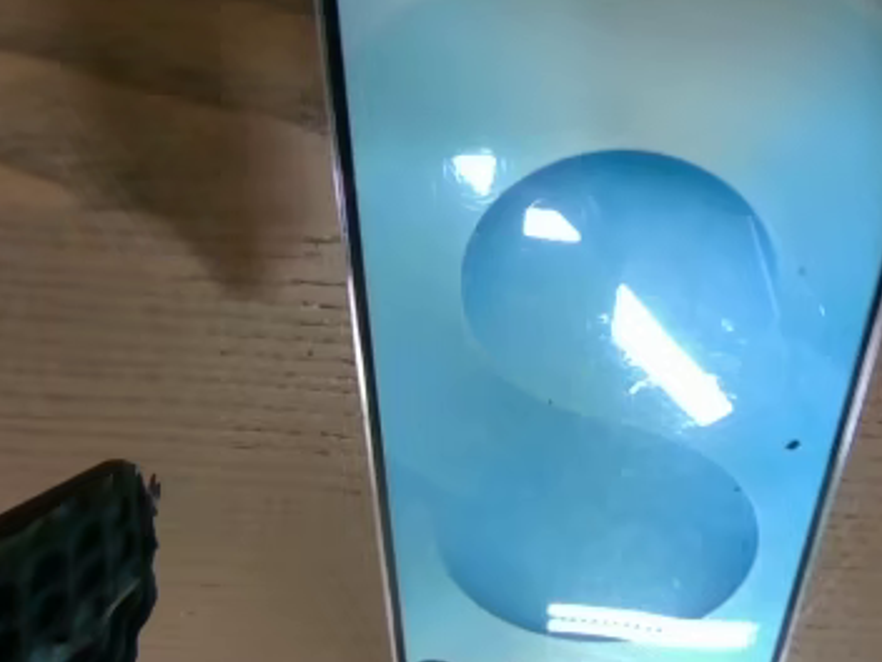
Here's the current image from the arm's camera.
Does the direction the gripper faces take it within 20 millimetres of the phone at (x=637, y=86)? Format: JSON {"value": false}
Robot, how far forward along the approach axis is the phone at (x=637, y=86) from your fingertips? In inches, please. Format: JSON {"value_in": 0.7}
